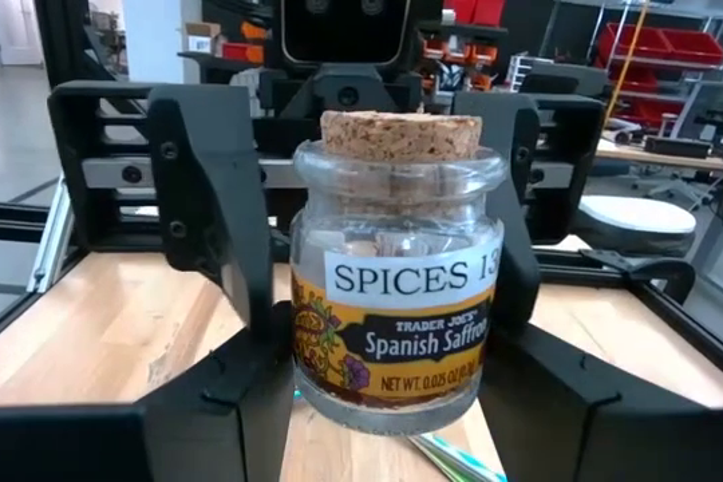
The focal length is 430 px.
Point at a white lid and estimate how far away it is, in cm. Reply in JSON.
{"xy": [628, 213], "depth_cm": 167.9}
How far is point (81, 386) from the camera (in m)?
0.353
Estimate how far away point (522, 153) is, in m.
0.142
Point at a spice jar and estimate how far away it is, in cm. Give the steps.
Location: (396, 238)
Endpoints: (390, 434), (402, 116)
Span in pixels = sqrt((402 - 390)**2 + (434 - 116)**2) = 318 px
Actual span ~ 5.8 cm
Distance from the camera = focal length * actual span / span in pixels = 430 * 5.8 / 318 = 7.8 cm
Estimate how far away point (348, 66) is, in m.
0.163
